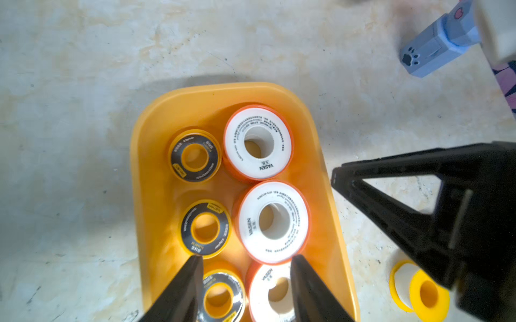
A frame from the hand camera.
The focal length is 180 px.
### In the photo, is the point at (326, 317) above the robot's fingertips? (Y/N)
N

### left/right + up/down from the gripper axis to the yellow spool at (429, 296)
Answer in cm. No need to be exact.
21 cm to the right / 14 cm down

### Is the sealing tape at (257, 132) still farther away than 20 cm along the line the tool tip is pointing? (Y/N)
N

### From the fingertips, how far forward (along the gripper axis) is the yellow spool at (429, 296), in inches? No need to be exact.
2 in

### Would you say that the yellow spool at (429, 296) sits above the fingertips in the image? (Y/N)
N

